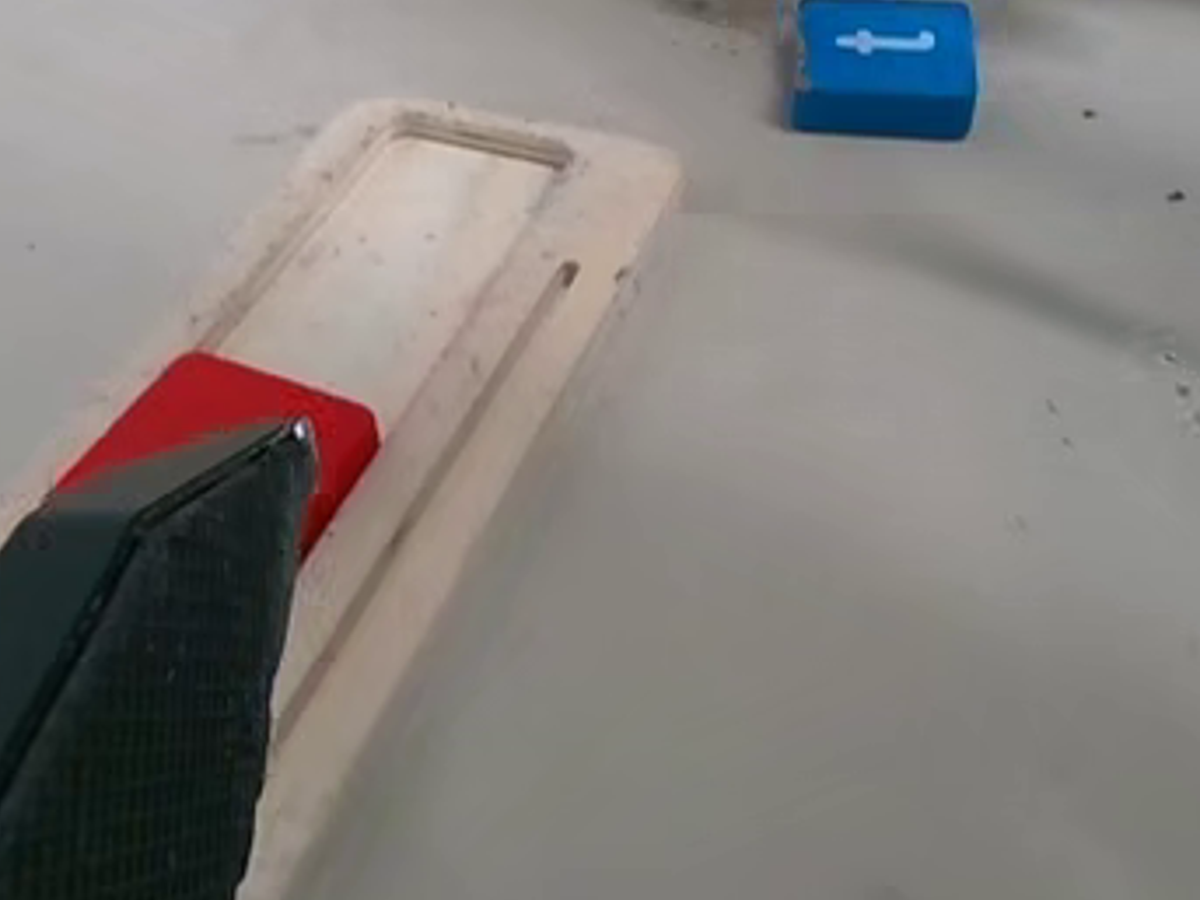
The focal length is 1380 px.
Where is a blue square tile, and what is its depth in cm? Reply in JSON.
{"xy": [886, 64], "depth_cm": 23.8}
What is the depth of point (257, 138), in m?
0.24
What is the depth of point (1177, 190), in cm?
23.0
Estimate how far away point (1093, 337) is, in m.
0.20
